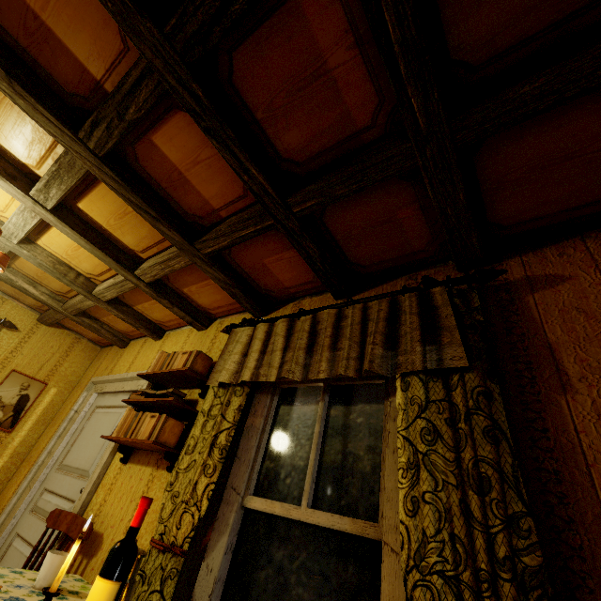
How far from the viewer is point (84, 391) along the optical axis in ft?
12.6

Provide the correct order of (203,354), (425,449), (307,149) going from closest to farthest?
(425,449)
(307,149)
(203,354)

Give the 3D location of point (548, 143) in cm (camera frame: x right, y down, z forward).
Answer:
(109, -69, 132)

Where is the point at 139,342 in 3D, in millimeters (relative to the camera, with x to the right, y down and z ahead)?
(-2111, 548, 3939)

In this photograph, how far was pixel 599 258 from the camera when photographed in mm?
1435

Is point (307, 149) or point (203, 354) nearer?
point (307, 149)

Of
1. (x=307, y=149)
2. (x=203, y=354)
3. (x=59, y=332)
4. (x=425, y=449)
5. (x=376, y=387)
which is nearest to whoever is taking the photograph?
(x=425, y=449)

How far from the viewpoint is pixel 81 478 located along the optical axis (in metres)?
2.85

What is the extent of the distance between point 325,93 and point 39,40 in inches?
54.9

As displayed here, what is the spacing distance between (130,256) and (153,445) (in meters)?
1.56

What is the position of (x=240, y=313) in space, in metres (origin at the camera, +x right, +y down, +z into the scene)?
(-0.59, 0.13, 2.96)

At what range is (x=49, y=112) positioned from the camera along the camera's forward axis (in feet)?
5.19

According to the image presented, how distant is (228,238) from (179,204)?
408 millimetres

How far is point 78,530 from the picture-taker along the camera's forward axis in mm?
2115

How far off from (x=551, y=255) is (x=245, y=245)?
1.85 meters

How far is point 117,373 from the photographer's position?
372 centimetres

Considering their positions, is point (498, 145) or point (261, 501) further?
point (261, 501)

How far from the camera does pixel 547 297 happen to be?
1.46 meters

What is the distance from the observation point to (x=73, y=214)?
7.66 feet

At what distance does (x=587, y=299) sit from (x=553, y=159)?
2.14ft

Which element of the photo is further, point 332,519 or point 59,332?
point 59,332

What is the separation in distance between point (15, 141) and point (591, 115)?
3.10 m

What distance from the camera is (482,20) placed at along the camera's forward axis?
1071mm
